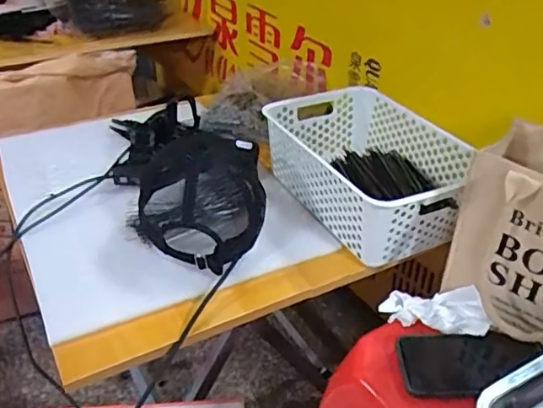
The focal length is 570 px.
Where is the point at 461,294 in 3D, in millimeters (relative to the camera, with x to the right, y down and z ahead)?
(236, 112, 707)

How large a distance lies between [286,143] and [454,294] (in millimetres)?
322

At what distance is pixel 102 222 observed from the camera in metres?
0.797

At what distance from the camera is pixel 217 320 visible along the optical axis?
657 millimetres

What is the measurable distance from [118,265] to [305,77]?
1.862 ft

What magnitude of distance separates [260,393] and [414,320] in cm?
56.6

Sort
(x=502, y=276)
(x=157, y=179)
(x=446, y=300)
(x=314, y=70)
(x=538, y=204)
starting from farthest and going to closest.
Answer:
(x=314, y=70) → (x=157, y=179) → (x=446, y=300) → (x=502, y=276) → (x=538, y=204)

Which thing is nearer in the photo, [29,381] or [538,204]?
[538,204]

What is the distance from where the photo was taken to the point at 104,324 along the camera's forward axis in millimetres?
659

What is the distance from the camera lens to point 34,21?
4.536 feet

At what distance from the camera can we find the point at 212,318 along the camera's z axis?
0.657m

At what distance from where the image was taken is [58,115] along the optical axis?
3.898 feet

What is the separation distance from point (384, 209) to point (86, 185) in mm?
445

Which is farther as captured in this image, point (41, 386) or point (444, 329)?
point (41, 386)

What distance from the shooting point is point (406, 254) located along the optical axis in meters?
0.734

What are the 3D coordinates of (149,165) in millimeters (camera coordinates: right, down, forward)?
(-178, -56, 831)

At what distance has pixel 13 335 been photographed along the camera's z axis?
1.263 metres

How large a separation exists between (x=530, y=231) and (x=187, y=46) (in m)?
1.069

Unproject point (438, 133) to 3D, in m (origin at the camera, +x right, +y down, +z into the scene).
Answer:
(0.239, -0.101, 0.819)

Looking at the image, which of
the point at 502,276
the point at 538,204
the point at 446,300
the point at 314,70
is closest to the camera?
the point at 538,204

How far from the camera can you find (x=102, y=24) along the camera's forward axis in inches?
52.69

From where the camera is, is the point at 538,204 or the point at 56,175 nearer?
the point at 538,204

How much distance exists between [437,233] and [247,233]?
0.245 m
